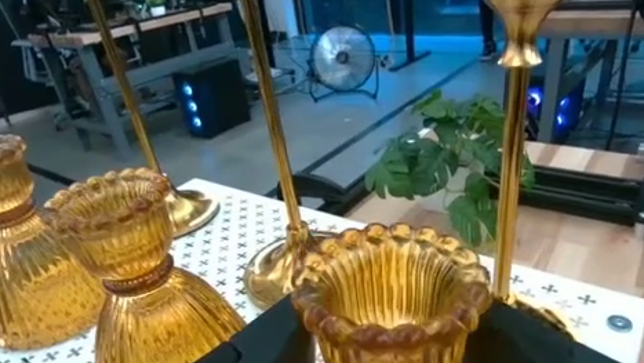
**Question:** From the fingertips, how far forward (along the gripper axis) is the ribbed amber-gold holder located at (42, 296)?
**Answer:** Around 9.9 centimeters forward.

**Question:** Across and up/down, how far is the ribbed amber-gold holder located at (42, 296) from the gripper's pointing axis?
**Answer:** You'd move 16.2 centimeters left and 5.1 centimeters down.

